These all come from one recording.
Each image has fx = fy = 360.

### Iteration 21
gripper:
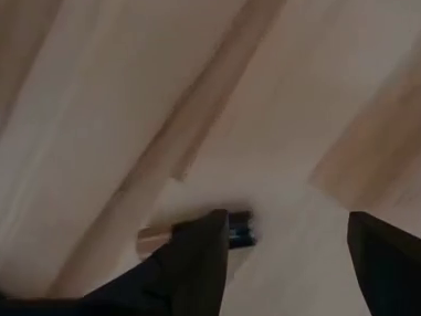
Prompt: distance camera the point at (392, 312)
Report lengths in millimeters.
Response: 75 mm

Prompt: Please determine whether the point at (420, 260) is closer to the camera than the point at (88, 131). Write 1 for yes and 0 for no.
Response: 1

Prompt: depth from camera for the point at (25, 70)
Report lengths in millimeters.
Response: 150 mm


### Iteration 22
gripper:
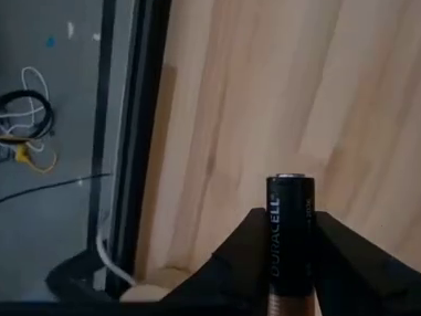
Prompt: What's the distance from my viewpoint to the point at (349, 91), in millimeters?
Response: 215 mm

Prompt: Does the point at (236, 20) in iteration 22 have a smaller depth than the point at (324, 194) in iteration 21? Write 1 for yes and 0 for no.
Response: 0

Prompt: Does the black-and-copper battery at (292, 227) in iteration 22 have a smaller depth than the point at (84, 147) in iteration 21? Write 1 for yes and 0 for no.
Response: 1


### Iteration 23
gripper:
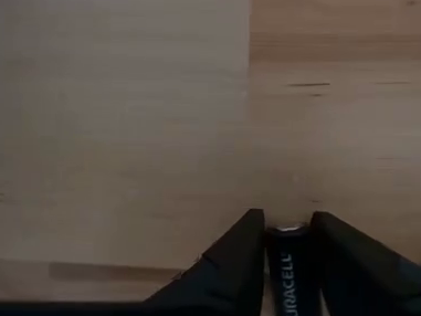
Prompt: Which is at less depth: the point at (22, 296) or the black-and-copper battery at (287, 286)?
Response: the black-and-copper battery at (287, 286)

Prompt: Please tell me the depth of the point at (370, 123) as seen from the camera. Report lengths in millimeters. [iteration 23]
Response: 95 mm

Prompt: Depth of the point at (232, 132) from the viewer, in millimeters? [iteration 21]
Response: 141 mm


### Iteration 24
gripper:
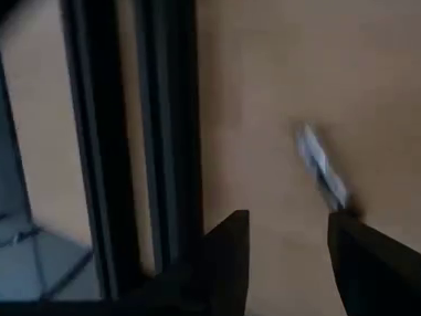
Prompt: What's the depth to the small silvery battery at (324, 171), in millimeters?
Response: 150 mm

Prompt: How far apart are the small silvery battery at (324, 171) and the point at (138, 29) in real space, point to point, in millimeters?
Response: 106 mm

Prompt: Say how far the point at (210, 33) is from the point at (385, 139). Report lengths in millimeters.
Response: 91 mm

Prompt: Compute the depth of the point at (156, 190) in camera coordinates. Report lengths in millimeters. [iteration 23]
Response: 108 mm


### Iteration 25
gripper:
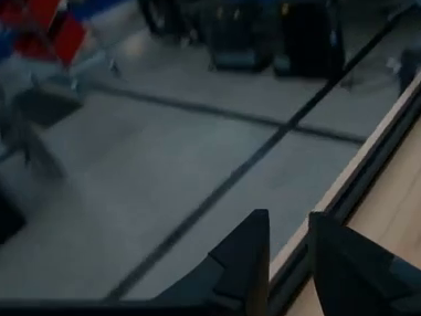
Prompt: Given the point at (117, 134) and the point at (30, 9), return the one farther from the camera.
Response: the point at (30, 9)


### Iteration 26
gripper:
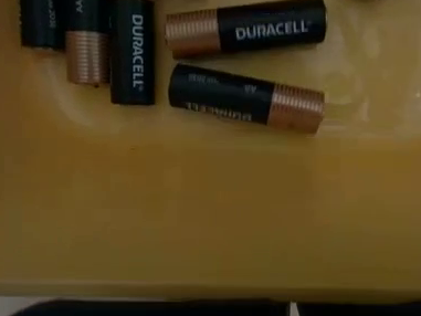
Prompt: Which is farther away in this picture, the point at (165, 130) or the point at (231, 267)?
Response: the point at (165, 130)

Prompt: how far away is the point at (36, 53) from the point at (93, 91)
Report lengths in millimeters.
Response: 21 mm

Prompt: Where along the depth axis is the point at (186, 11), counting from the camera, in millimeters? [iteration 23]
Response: 103 mm

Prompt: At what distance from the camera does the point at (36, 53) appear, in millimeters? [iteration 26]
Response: 126 mm

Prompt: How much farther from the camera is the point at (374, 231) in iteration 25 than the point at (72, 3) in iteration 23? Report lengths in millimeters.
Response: 205 mm

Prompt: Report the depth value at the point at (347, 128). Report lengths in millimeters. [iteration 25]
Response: 1870 mm

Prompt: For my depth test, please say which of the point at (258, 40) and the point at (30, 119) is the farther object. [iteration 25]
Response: the point at (30, 119)

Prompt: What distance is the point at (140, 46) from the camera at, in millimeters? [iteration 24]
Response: 171 mm

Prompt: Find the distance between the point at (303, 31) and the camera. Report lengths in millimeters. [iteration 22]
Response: 225 mm

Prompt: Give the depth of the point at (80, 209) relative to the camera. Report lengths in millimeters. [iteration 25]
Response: 2100 mm

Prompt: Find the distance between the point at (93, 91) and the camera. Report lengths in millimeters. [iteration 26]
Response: 126 mm

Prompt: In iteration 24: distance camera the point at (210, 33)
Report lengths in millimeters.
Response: 167 mm

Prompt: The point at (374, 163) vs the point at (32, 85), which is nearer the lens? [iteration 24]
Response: the point at (374, 163)

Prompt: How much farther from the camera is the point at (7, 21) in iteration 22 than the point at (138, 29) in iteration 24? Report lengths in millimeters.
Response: 1755 mm

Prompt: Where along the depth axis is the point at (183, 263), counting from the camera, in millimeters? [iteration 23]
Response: 108 mm

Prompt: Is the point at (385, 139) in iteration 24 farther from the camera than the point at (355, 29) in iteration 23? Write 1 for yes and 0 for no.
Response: 1

